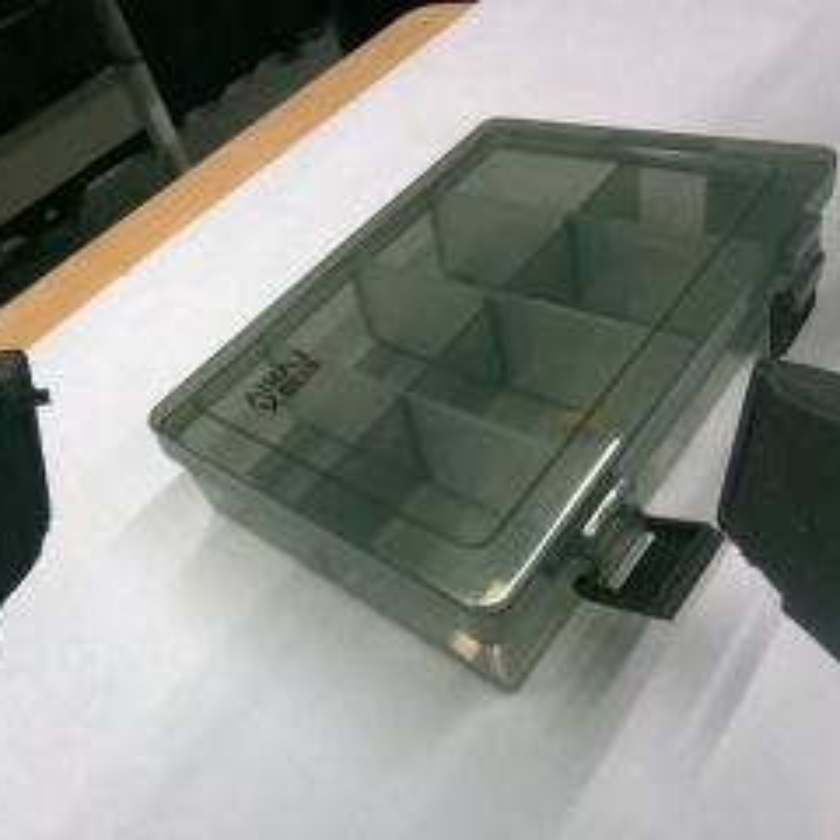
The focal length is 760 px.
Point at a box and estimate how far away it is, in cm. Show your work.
Location: (498, 372)
Edges: (332, 581), (828, 148)
Span in pixels = sqrt((828 - 332)^2 + (581 - 148)^2) = 658 px
True span ≈ 20.7 cm
Distance from the camera = focal length * true span / span in pixels = 760 * 20.7 / 658 = 23.9 cm
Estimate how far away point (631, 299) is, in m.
0.262
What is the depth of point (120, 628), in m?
0.245
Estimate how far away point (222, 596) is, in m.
0.243
